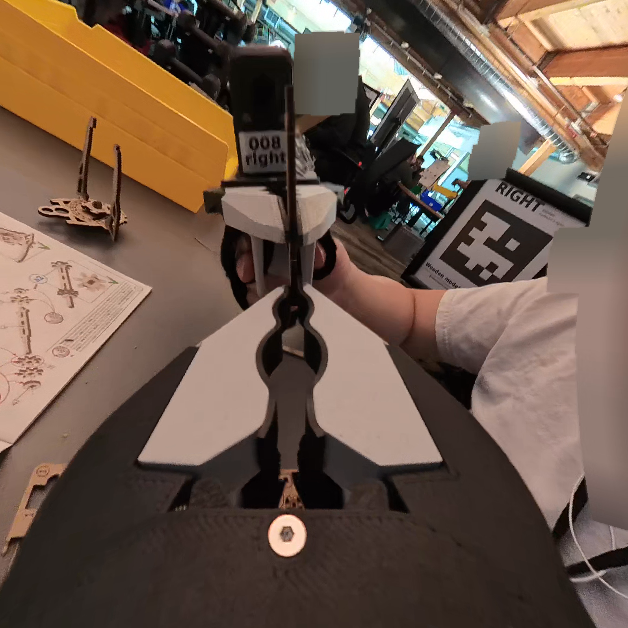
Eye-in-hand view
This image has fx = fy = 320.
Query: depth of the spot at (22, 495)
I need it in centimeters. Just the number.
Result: 13.2
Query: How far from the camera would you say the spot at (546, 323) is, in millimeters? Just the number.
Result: 335
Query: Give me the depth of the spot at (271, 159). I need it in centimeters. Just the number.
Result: 24.7
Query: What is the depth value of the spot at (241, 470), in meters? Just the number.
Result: 0.069
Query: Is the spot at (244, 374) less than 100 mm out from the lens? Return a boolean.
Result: true
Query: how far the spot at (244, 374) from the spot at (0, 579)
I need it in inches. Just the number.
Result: 5.2
